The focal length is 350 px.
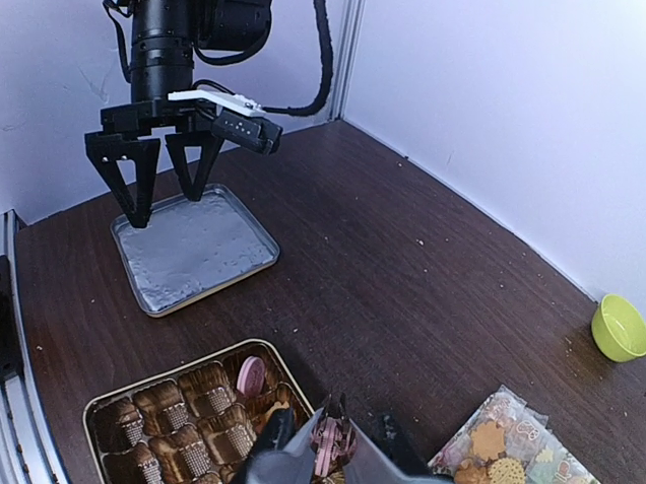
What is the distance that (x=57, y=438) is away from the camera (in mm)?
227

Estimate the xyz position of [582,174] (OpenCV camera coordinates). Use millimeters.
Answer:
(413, -108, 434)

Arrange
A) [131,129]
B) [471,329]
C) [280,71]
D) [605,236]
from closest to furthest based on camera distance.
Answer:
[131,129]
[471,329]
[605,236]
[280,71]

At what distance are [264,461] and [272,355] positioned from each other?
23.1cm

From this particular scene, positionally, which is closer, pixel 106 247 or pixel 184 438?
pixel 184 438

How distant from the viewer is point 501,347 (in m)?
0.379

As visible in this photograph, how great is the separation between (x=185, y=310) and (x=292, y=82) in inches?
20.56

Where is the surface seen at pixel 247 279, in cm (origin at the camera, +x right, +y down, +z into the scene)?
(-9.1, 4.5, 40.6)

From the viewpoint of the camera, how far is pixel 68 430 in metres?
0.236

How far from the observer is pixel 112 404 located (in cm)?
23.0

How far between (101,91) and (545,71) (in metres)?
0.699

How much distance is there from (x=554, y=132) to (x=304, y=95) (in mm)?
512

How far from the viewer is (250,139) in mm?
248

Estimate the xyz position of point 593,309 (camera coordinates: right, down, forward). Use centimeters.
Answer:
(44.6, 11.4, 43.9)

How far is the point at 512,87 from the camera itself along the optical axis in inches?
18.56

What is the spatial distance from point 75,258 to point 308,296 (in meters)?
0.318

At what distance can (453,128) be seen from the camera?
0.594 meters

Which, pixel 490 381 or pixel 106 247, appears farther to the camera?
pixel 106 247

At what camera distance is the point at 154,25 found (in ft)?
0.720

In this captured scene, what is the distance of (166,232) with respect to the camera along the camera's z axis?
1.432 feet

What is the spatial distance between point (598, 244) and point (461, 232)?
0.248 m

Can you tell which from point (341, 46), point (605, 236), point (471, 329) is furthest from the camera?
point (341, 46)

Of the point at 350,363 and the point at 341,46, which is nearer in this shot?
the point at 350,363
